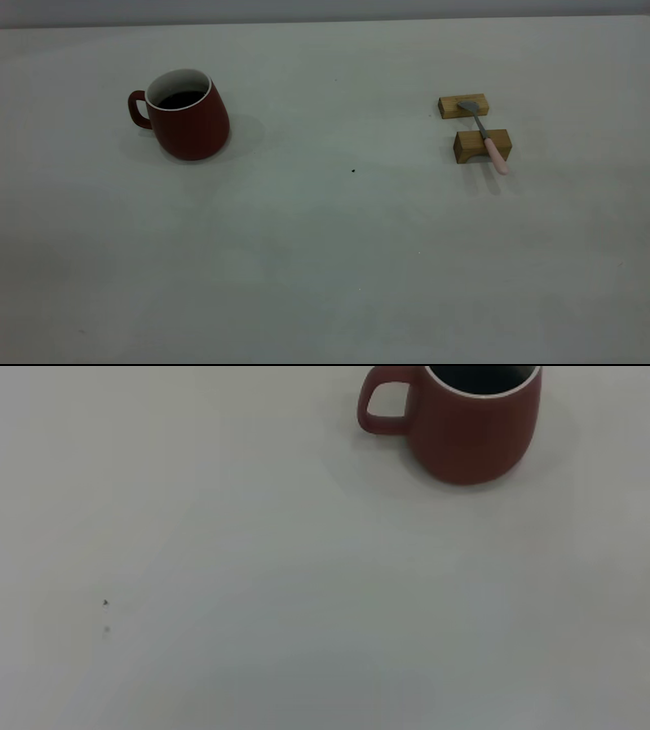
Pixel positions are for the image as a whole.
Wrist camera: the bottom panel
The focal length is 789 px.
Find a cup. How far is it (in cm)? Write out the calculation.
Position in the image: (472, 414)
Edge pixels: (356, 410), (538, 410)
Apparent size = 538 - 356 = 182 px
True size ~ 12.4 cm
Depth = focal length * true size / apparent size = 789 * 12.4 / 182 = 53.8 cm
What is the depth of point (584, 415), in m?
0.597
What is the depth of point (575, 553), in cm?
54.4
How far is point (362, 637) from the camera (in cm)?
51.7
